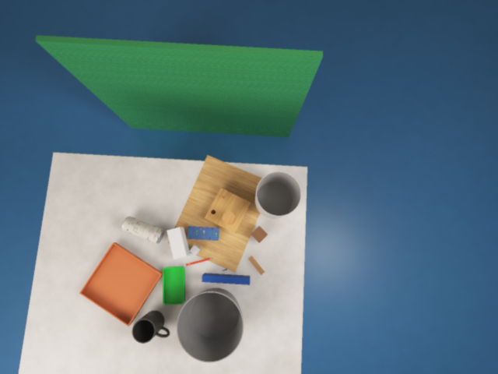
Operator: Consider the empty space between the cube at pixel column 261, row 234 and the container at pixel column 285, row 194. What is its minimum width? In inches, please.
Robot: 1.5
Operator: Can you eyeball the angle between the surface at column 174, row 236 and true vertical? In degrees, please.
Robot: 90
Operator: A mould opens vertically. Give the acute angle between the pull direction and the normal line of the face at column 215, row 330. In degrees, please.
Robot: 0
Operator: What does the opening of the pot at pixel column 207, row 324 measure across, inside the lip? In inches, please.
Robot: 7.5
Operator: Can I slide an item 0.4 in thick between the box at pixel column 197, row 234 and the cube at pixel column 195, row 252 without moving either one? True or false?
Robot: True.
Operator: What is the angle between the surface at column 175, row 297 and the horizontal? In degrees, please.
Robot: 0
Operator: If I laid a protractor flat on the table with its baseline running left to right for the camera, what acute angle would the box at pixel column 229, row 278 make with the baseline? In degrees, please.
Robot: 3
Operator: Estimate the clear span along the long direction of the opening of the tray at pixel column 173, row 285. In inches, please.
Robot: 4.4
